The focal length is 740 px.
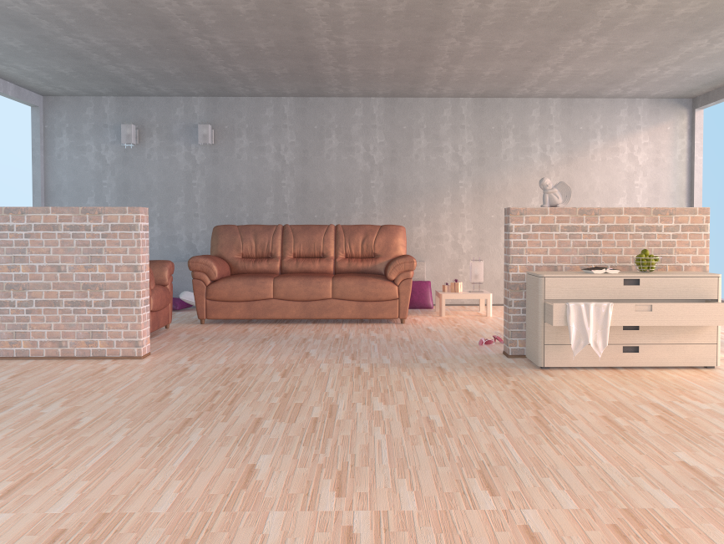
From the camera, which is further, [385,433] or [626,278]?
[626,278]

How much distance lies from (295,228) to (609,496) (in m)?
5.73

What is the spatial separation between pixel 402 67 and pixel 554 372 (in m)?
3.67

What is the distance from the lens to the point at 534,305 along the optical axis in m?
4.87

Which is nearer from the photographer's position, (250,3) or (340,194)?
(250,3)

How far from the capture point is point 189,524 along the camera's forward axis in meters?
2.28

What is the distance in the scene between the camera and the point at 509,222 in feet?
16.9

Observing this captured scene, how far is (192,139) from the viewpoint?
28.7 feet

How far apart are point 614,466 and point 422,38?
4.22 metres

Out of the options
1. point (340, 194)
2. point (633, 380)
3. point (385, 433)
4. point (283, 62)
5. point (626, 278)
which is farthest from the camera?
point (340, 194)

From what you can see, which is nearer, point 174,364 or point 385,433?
point 385,433

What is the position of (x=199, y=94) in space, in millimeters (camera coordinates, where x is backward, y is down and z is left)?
(-8598, -2053, 1886)

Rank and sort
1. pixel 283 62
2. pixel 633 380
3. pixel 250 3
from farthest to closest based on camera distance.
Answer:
pixel 283 62, pixel 250 3, pixel 633 380

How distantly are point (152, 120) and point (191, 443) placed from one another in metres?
6.38

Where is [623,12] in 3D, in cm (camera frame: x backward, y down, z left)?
(-526, -188, -189)

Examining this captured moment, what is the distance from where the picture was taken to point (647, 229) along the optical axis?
514 centimetres

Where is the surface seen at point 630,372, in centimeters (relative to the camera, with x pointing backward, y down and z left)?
(-464, 63, -169)

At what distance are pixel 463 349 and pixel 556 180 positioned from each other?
3.93m

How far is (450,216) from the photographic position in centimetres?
878

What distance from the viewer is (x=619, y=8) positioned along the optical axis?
5.19 meters

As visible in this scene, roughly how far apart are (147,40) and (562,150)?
492 cm

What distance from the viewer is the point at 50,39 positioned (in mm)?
6151

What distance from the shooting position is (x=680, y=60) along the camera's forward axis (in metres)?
6.75
